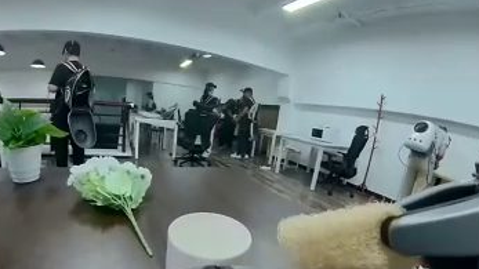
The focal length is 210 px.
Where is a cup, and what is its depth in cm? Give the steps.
Position in the image: (209, 239)
Opposite edges: (166, 245), (250, 233)
Size in pixels = sqrt((250 - 166)^2 + (245 - 233)^2) = 85 px
Physical size: about 8.3 cm
Distance = focal length * physical size / size in pixels = 210 * 8.3 / 85 = 20.5 cm
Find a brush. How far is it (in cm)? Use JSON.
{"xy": [338, 239], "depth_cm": 12.9}
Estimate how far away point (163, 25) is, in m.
3.110
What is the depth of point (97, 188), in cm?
37.7
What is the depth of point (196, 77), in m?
4.879
